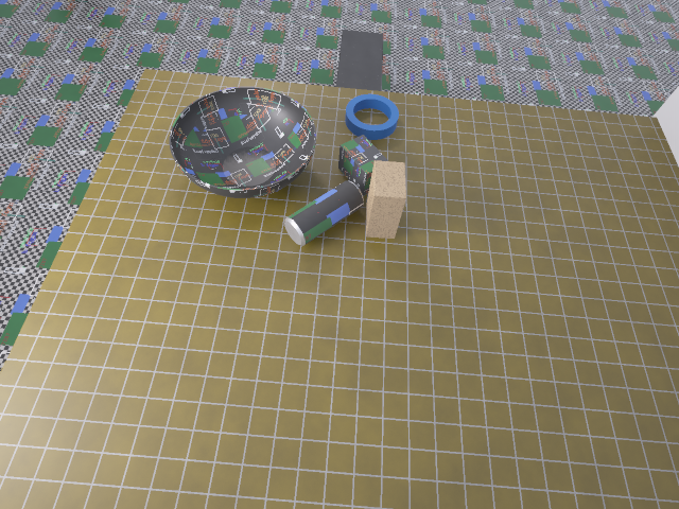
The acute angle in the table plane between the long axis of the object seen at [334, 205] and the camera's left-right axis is 40°.
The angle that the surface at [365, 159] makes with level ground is 0°.
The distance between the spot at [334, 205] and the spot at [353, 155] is 10.7cm.
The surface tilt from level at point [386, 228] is 90°.
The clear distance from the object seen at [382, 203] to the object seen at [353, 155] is 1.7cm.
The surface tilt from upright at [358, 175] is 0°.
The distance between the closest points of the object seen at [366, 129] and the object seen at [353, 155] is 5.2cm.
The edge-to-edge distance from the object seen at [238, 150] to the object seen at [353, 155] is 4.4cm.
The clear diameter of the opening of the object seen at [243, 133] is 23.8cm.
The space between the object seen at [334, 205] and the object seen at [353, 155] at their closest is 2.2cm.
